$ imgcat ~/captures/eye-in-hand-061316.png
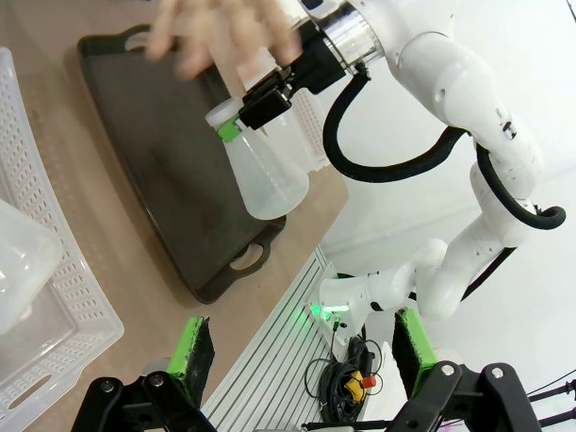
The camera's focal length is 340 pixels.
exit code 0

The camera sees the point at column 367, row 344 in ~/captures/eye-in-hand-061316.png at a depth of 1191 mm.
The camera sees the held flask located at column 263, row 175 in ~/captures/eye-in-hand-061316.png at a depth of 455 mm.
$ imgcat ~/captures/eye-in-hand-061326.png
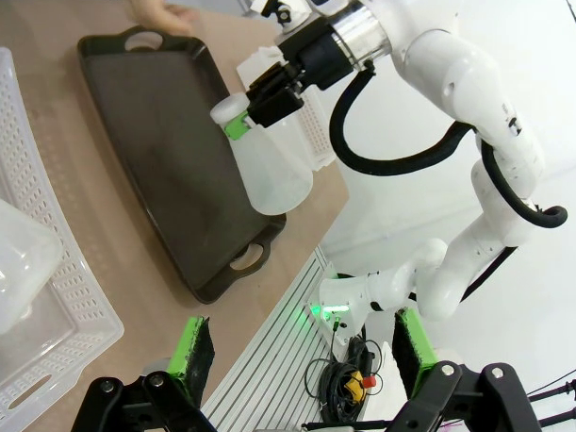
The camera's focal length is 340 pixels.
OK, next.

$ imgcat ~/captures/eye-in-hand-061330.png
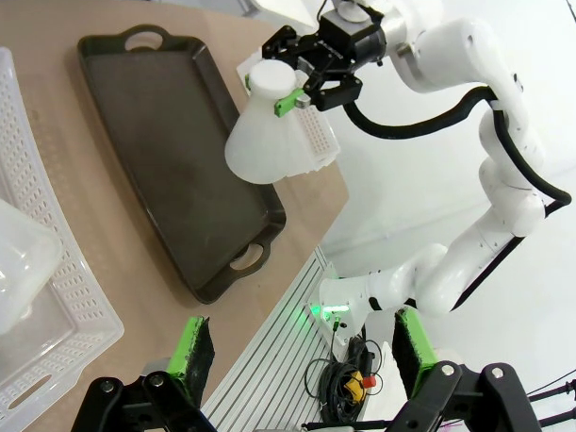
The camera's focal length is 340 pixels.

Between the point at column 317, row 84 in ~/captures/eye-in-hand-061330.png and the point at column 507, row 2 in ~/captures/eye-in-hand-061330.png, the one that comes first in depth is the point at column 317, row 84 in ~/captures/eye-in-hand-061330.png.
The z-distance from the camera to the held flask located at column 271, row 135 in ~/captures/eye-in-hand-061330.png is 409 mm.
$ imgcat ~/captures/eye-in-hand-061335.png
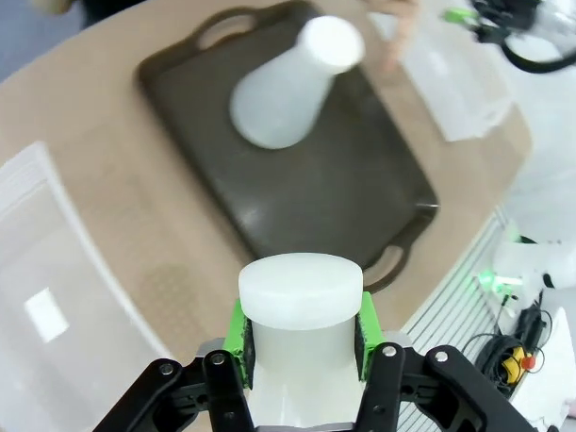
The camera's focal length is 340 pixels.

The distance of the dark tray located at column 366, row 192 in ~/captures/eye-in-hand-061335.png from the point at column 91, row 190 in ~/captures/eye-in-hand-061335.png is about 359 mm.
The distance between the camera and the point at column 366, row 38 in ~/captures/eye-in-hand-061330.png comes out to 363 mm.
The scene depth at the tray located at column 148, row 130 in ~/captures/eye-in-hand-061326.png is 445 mm.
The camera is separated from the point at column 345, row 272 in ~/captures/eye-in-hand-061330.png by 1926 mm.
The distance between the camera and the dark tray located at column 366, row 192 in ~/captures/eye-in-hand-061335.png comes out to 478 mm.
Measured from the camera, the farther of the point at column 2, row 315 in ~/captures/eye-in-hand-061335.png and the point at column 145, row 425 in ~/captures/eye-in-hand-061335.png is the point at column 2, row 315 in ~/captures/eye-in-hand-061335.png.
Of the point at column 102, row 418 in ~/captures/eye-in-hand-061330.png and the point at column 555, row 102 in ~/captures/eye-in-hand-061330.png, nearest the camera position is the point at column 102, row 418 in ~/captures/eye-in-hand-061330.png.
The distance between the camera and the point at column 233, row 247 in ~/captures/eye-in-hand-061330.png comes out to 538 mm.
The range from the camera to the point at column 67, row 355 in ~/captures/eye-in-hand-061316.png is 238 mm.
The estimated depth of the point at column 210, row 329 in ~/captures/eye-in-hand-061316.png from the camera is 447 mm.
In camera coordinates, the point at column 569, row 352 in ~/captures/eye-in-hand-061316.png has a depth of 1303 mm.
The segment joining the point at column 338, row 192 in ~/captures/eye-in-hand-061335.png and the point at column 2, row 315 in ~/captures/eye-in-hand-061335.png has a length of 454 mm.
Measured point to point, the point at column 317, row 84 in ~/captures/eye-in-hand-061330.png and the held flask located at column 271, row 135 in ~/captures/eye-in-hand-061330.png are 84 mm apart.
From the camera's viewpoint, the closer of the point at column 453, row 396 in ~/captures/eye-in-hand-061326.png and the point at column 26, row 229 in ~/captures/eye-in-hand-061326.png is the point at column 453, row 396 in ~/captures/eye-in-hand-061326.png.
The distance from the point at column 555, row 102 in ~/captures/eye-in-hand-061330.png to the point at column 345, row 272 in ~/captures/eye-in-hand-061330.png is 1457 mm.
